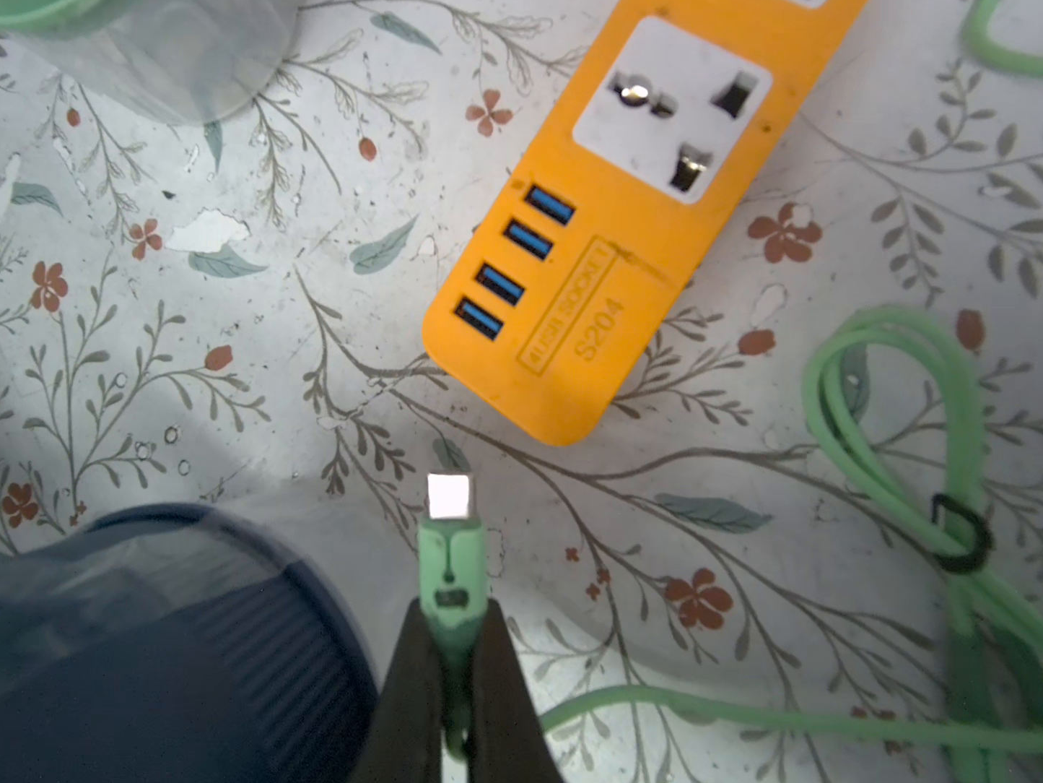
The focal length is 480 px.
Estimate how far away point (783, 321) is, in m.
0.133
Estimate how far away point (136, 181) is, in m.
0.185
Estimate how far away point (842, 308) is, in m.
0.130
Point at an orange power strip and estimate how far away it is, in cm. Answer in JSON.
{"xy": [732, 16], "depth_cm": 11.4}
